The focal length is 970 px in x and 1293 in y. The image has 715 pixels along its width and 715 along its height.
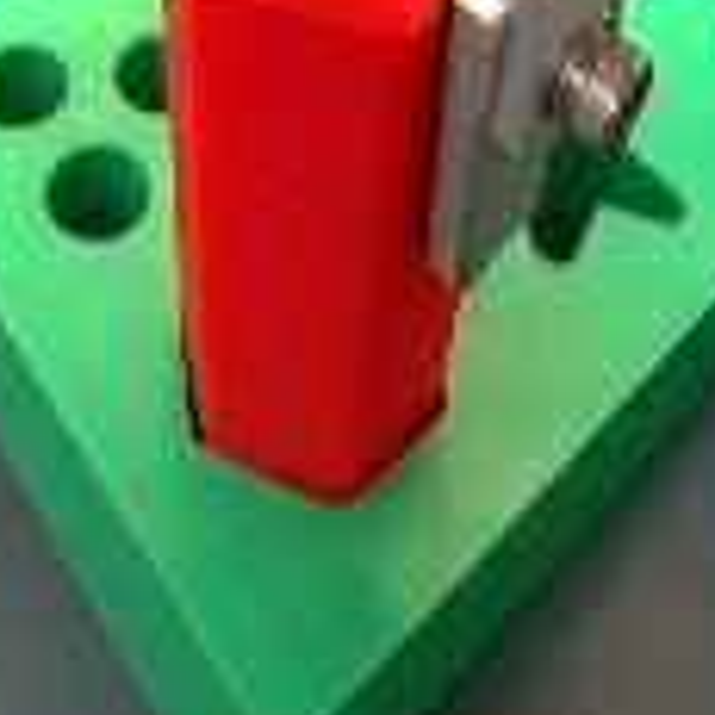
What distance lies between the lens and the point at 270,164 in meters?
0.126

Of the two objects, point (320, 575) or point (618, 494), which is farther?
point (618, 494)

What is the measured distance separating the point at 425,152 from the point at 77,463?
3.33 inches

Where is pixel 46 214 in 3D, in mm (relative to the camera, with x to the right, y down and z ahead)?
(-64, -22, 195)

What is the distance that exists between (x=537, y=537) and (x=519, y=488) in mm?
21

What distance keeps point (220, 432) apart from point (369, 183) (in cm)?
5.6

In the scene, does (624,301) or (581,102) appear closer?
(581,102)

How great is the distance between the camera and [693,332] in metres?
0.208

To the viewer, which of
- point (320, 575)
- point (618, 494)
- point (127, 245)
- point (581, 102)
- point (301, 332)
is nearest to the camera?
point (581, 102)

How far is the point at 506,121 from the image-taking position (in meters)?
0.116

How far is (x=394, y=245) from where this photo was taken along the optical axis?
0.434 feet

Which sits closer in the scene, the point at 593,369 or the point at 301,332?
the point at 301,332

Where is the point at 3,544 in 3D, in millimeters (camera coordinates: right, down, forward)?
(-79, 31, 213)

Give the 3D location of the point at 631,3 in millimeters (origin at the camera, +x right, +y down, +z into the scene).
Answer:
(71, -70, 257)

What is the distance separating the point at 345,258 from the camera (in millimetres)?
133

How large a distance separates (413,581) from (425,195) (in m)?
0.057

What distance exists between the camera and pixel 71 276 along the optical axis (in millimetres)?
188

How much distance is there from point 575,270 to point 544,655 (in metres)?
0.065

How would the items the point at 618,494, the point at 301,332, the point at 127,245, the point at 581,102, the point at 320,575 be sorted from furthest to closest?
the point at 618,494 → the point at 127,245 → the point at 320,575 → the point at 301,332 → the point at 581,102

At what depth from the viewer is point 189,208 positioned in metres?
0.140

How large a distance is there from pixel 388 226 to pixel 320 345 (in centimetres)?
2.2

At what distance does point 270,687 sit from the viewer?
0.505ft

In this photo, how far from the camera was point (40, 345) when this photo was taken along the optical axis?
0.587ft
